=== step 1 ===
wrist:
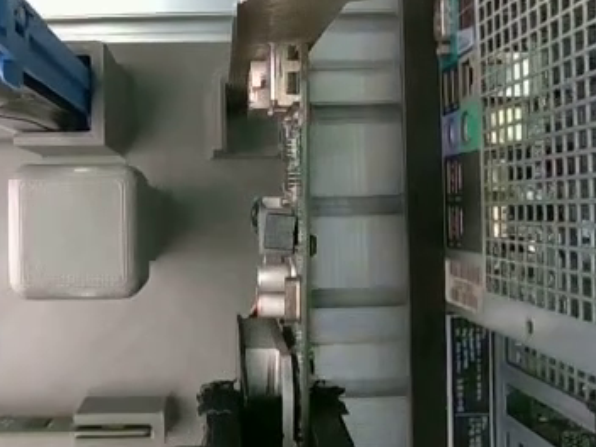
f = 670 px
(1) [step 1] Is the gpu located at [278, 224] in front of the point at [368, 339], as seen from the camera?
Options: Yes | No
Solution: Yes
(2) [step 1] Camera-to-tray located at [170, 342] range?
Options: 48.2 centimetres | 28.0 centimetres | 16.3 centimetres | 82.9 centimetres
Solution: 28.0 centimetres
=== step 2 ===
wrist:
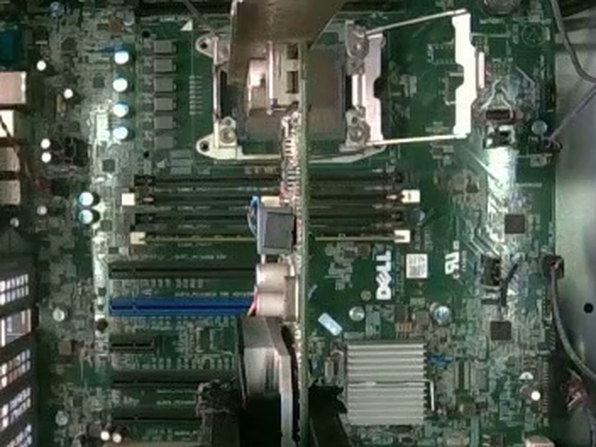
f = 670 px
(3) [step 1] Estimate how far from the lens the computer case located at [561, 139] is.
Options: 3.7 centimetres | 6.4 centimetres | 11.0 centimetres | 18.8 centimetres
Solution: 18.8 centimetres
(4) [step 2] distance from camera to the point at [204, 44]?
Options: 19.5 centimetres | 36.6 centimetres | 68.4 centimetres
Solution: 36.6 centimetres
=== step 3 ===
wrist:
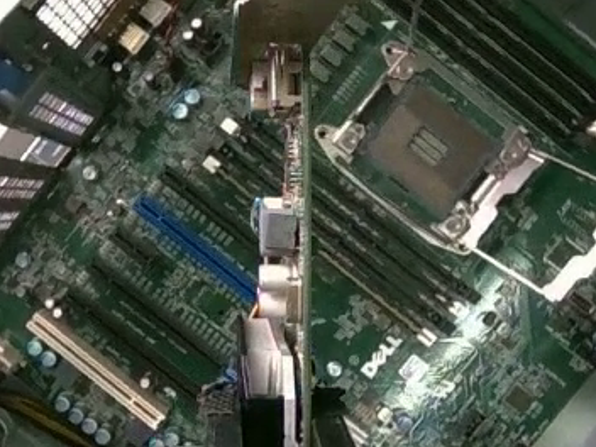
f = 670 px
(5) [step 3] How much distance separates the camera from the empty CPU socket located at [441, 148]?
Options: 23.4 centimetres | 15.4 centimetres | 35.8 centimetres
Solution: 35.8 centimetres
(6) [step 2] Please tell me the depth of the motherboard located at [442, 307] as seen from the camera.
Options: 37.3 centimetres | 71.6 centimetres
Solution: 37.3 centimetres
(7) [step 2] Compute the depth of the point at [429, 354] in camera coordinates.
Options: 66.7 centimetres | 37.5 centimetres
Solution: 37.5 centimetres
